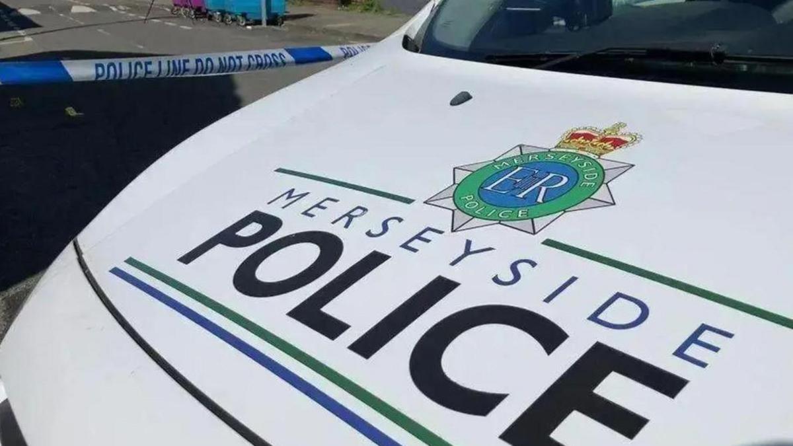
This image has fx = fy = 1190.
Q: From end to end, how long is the crown emblem on badge @ (598, 139)? I need it in m. Format: JSON
A: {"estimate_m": 0.12}
Q: The crown emblem on badge @ (598, 139) is how far from the camera? I need it in m. Format: JSON
A: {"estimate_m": 1.65}
